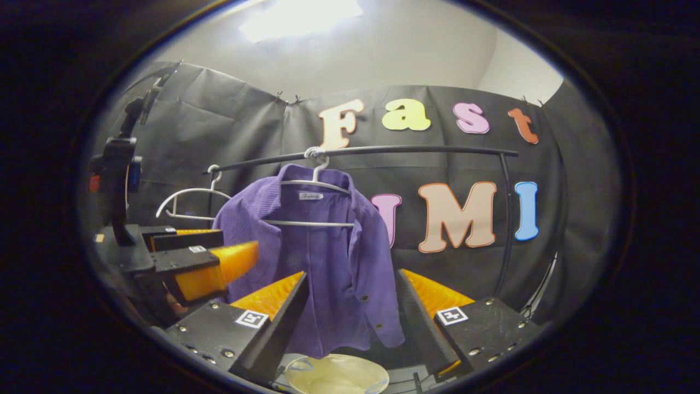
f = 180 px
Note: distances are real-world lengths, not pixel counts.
What's the distance between the point at (380, 101) and the point at (326, 262)? Use a full sentence. Answer: As the crow flies, the point at (380, 101) to the point at (326, 262) is 924 mm.
Compare the depth of the point at (326, 262) and the point at (273, 146). Which is farther? Use a full sentence. Answer: Ranking the point at (326, 262) and the point at (273, 146) by depth, the farther comes out as the point at (273, 146).
What depth does the camera see the point at (439, 112) at? Use a full sentence. Answer: The camera's distance to the point at (439, 112) comes out to 697 mm.
What distance is there between the point at (353, 214) and the point at (483, 257)? Use a full sentence. Answer: From the point at (353, 214) to the point at (483, 257) it is 586 mm.
Give me the depth of the point at (380, 101). Use a full sentence. Answer: In camera coordinates, the point at (380, 101) has a depth of 811 mm.
What is the depth value of the point at (402, 73)? Use a full sentence. Answer: The camera sees the point at (402, 73) at a depth of 850 mm.
the point at (353, 214) or the point at (483, 257) nearer to camera
Use a full sentence. Answer: For the point at (353, 214) versus the point at (483, 257), closer to the camera is the point at (353, 214).
